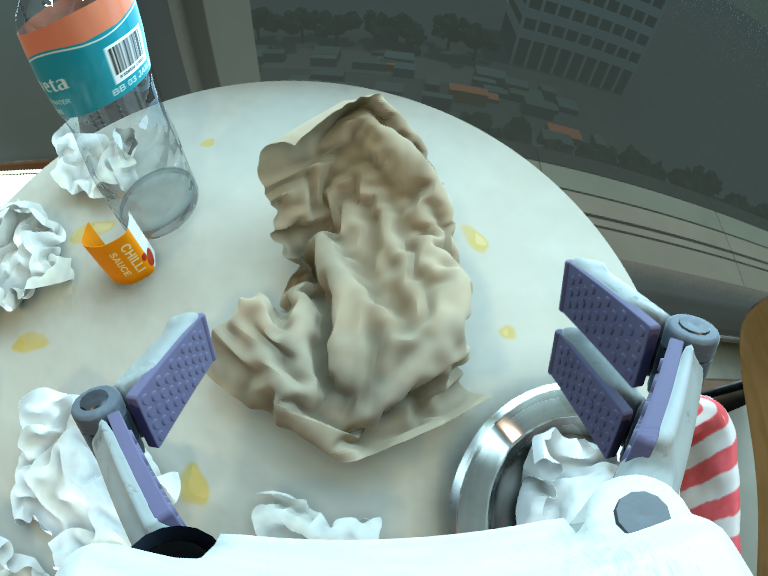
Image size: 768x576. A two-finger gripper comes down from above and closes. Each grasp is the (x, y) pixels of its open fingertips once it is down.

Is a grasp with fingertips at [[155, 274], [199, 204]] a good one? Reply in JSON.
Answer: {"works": false, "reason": "slips"}

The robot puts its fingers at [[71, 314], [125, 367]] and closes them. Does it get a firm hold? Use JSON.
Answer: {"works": false, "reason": "misses"}

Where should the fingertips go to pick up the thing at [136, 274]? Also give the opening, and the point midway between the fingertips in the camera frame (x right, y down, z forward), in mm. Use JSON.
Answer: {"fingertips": [[112, 298], [159, 226]], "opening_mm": 58, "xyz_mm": [-158, -17, 218]}

